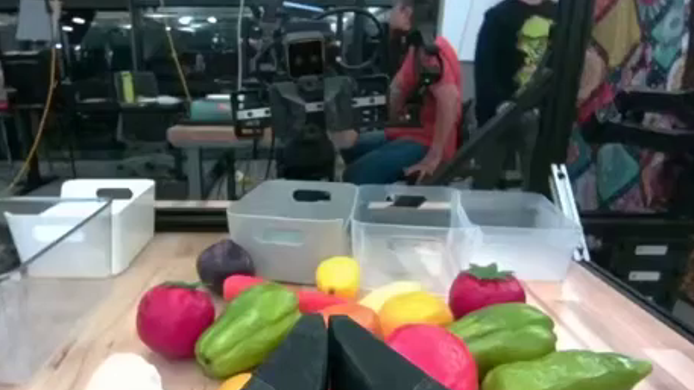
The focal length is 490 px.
> What's the grasp width for the red fruit at pixel (175, 311)? Use centimetres. Just the number.
5.8
> how far the orange fruit at pixel (415, 308) from the red fruit at pixel (175, 311)
Use centimetres. Just the number.
20.3
